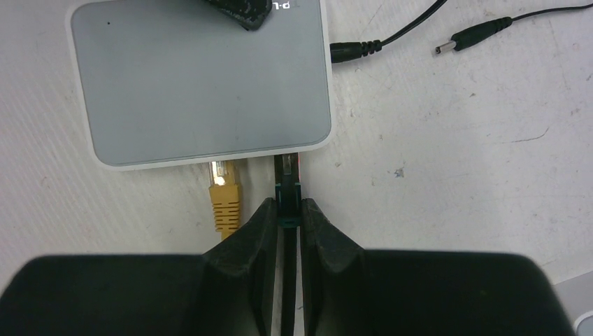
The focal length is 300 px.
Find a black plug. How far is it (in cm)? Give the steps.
Location: (470, 36)
Edge pixels: (435, 52), (512, 19)
Span in pixels = sqrt((512 - 435)^2 + (52 - 19)^2) = 84 px
Actual span: about 3.8 cm
Depth = focal length * actual span / span in pixels = 300 * 3.8 / 84 = 13.6 cm
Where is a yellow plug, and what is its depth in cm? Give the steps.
Location: (225, 188)
Edge pixels: (211, 200), (240, 200)
Span in pixels = 240 - 211 = 29 px
Actual span: about 1.3 cm
Depth = focal length * actual span / span in pixels = 300 * 1.3 / 29 = 13.4 cm
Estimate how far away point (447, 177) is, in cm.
15.2
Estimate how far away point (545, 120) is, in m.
0.150
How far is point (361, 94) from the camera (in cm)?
14.6
